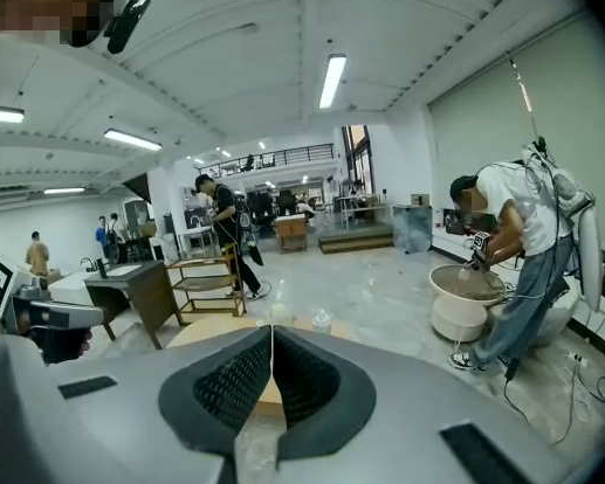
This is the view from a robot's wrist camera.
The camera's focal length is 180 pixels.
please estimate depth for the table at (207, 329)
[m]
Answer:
I'd estimate 0.884 m.
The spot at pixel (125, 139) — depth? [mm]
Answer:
Roughly 1592 mm from the viewpoint.
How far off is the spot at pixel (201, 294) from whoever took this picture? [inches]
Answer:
Maybe 81.9 in.
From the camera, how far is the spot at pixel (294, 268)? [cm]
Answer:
Close to 289.3 cm.
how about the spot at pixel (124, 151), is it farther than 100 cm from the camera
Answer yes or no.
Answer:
Yes
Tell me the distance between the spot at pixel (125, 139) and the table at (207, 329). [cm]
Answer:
295.7 cm
